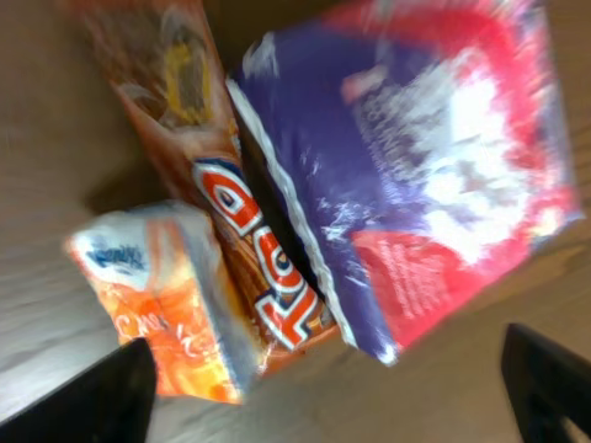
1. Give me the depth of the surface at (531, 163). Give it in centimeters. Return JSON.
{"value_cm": 16.2}
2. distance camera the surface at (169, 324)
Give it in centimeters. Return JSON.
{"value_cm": 15.4}
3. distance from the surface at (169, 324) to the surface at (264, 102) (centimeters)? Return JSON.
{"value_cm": 8.9}
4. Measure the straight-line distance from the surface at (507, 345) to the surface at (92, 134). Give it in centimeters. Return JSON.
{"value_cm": 16.0}
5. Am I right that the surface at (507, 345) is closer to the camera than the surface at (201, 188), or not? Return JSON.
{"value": true}
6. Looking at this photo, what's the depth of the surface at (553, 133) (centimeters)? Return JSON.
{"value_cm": 17.0}
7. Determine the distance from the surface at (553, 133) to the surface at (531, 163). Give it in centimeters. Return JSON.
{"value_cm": 2.3}
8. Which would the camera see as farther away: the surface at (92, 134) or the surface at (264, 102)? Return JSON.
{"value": "surface at (92, 134)"}
